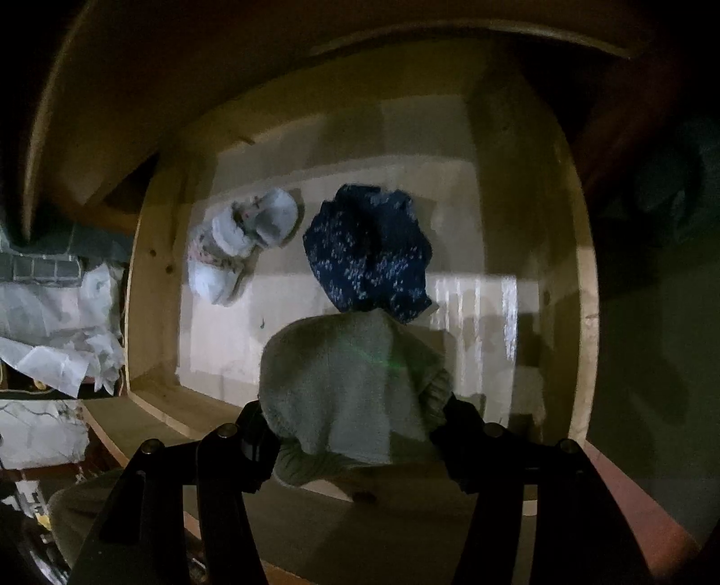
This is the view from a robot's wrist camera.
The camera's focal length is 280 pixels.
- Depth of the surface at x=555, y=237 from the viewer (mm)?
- roughly 120 mm
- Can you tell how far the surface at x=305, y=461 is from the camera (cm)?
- roughly 8.3 cm
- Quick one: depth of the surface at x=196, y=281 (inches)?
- roughly 8.7 in
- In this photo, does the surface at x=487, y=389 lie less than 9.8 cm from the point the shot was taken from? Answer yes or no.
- no
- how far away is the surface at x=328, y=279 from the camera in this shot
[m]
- roughly 0.179 m
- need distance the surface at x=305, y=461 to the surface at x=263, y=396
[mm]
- roughly 27 mm
